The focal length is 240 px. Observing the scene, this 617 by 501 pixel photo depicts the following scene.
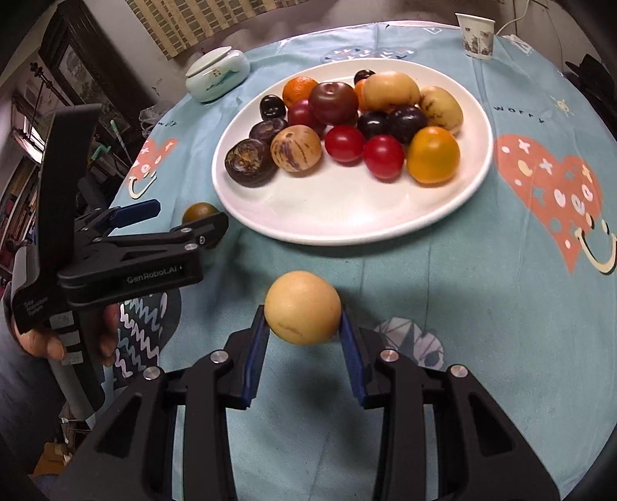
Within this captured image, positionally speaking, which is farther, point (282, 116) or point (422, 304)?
point (282, 116)

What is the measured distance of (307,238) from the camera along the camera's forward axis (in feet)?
0.443

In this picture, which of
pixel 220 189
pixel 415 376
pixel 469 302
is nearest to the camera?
pixel 415 376

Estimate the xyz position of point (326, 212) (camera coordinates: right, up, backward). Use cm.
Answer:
(1.5, 2.9, -17.2)

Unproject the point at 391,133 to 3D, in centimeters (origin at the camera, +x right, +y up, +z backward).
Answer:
(6.4, 8.7, -15.2)

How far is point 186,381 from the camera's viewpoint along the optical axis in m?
0.065

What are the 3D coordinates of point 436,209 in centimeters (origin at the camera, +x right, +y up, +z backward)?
(7.3, 2.4, -11.7)

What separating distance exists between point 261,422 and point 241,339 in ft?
0.285

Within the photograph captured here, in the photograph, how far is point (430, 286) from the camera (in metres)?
0.132

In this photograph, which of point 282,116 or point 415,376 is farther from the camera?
point 282,116

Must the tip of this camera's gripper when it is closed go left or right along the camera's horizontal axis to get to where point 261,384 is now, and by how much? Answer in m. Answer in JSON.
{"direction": "left", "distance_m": 0.031}

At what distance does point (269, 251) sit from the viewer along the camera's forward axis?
0.591ft

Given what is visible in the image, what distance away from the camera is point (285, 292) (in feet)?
0.335

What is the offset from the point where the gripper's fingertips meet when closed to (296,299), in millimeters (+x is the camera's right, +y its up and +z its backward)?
(-5, 16, 29)

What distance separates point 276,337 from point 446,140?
17.6 cm

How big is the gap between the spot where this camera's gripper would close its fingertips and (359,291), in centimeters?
3.8

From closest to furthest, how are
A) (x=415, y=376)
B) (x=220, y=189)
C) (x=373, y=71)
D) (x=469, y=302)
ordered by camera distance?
1. (x=415, y=376)
2. (x=469, y=302)
3. (x=220, y=189)
4. (x=373, y=71)

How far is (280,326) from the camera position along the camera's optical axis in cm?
10.1

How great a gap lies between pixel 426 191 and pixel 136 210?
24.5cm

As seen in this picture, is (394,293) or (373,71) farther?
(373,71)

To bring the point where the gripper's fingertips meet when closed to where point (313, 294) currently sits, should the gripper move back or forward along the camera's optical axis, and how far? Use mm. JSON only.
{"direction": "back", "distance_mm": 28}

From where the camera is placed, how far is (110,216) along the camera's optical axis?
0.144 m

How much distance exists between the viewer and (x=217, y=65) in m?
0.314

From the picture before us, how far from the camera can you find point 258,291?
6.67 inches

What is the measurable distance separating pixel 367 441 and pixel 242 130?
0.298m

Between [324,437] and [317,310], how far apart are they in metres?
0.089

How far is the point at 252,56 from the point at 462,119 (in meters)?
0.563
